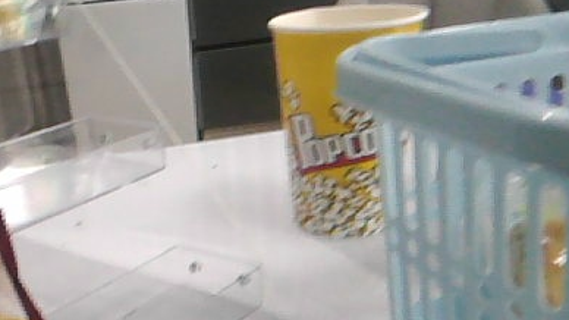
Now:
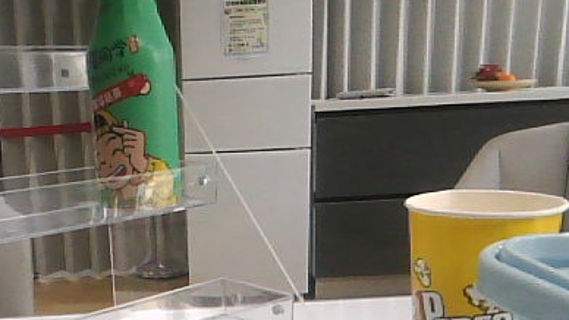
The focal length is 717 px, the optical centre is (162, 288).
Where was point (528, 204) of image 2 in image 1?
[388, 15]
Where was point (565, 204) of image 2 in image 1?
[425, 12]
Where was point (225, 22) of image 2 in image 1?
out of view
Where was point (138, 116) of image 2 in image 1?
out of view
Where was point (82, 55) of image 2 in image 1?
out of view
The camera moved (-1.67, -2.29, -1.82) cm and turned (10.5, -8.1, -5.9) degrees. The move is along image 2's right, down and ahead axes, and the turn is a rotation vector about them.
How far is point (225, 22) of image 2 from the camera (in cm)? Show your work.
In image 1: out of view, so can't triangulate
Depth ≈ 329.5 cm
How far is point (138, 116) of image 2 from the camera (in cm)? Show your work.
In image 1: out of view, so can't triangulate
Depth ≈ 52.0 cm
